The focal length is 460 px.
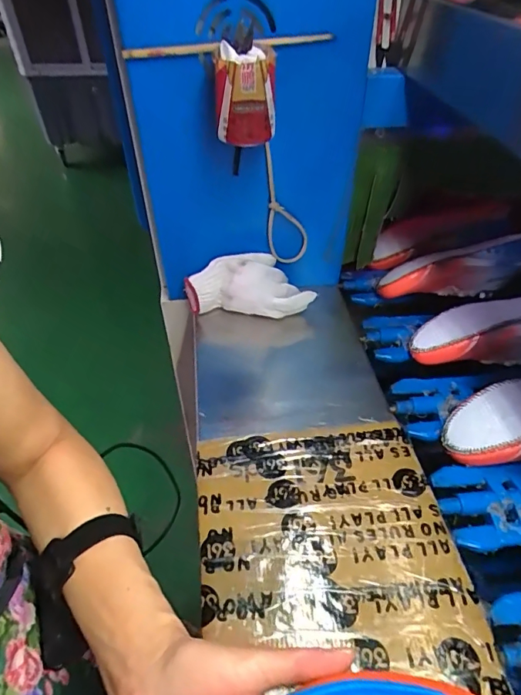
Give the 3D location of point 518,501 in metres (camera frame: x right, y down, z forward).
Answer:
(0.288, 0.172, 0.512)

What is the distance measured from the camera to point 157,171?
0.610m

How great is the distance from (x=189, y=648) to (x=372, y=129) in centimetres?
60.5

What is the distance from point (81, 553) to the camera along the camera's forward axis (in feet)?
1.090

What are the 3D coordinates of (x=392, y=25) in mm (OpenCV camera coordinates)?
(157, -383, 545)

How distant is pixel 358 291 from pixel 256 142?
342 mm

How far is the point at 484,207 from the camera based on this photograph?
0.793 meters

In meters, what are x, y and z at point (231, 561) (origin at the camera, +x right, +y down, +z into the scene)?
(-0.027, 0.201, 0.431)

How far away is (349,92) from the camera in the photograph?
0.595 meters

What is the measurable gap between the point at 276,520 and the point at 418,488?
0.504 feet

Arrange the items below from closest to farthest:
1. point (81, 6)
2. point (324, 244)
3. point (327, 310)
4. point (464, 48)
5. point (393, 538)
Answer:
1. point (393, 538)
2. point (464, 48)
3. point (327, 310)
4. point (324, 244)
5. point (81, 6)

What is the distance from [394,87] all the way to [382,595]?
21.80 inches

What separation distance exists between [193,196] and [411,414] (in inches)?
16.44

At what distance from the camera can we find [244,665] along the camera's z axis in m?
0.253

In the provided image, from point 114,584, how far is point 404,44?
0.653 m

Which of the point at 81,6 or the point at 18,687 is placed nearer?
the point at 18,687

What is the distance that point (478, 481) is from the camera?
0.527 metres

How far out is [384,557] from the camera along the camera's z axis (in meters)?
0.432

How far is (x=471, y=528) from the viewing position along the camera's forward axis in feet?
1.613

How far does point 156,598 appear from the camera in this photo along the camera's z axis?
0.308 metres

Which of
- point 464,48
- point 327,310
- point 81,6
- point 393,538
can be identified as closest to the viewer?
point 393,538

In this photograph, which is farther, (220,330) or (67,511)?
(220,330)

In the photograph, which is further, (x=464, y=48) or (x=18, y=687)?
(x=464, y=48)
